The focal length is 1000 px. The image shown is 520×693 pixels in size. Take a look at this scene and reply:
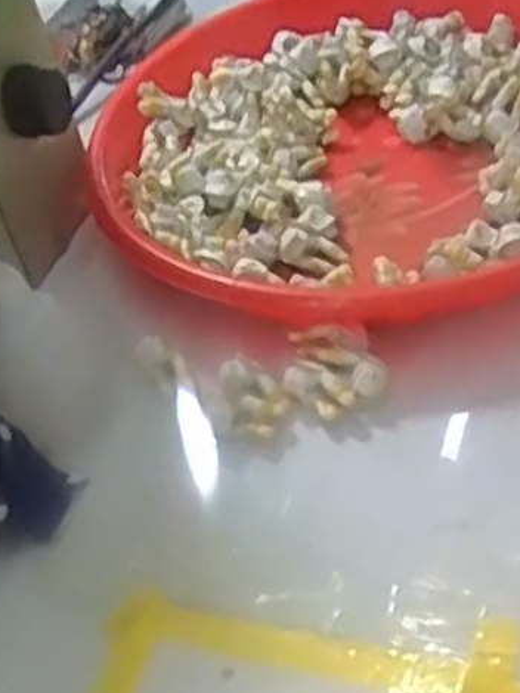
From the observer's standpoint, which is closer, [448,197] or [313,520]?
[313,520]

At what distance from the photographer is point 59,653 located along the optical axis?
1.137 feet

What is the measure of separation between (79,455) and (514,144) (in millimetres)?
254

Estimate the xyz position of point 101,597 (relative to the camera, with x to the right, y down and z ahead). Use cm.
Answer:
(-5.8, 9.2, 36.2)

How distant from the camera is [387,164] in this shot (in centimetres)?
53.4

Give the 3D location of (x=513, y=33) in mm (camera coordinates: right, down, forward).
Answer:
(144, -176, 582)

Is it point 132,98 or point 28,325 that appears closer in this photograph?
point 28,325

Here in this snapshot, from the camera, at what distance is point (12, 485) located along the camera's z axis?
1.292ft

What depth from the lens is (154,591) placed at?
0.361 m

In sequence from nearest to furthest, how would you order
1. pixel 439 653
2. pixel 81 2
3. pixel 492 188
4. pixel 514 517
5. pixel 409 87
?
pixel 439 653 → pixel 514 517 → pixel 492 188 → pixel 409 87 → pixel 81 2

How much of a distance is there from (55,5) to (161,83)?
19.4 centimetres

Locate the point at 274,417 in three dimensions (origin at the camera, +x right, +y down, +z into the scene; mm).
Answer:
(6, 29, 409)

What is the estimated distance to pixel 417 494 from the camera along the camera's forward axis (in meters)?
0.379

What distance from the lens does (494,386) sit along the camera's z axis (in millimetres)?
410

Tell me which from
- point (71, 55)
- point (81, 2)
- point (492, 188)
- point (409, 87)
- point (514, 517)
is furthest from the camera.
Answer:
point (81, 2)

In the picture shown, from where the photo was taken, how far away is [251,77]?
57.6cm

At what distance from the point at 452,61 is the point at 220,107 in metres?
0.130

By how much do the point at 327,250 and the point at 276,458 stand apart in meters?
0.118

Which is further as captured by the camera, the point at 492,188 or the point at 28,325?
the point at 492,188

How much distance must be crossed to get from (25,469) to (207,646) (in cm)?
11.1

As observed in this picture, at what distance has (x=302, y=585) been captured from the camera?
35.4 centimetres

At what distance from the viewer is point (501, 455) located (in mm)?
385

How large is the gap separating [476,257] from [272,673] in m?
0.209
